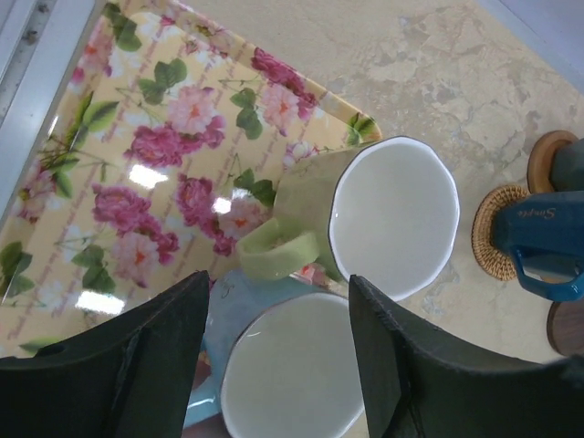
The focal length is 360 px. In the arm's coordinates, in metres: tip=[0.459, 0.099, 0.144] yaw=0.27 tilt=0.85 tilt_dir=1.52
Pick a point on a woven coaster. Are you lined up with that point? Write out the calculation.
Woven coaster: pixel (497, 265)
Going straight down, the gripper lands at: (264, 271)
Error right in the picture ≈ 0.277 m
Error up in the picture ≈ -0.029 m
Picture right, in the arm's axes = (cos(yaw), sin(yaw)) = (cos(0.27), sin(0.27)) = (0.964, 0.267)
Picture up, in the arm's axes = (-sin(yaw), cos(yaw)) = (-0.267, 0.964)
Move = error right × picture right + error up × picture up = 0.277 × (0.964, 0.267) + (-0.029) × (-0.267, 0.964) = (0.275, 0.046) m
New position = tip + move = (0.459, 0.099) + (0.275, 0.046) = (0.734, 0.145) m
Distance to move = √(0.275² + 0.046²) = 0.279 m
Lined up (within 0.02 m)? 0.279 ≥ 0.02, so no
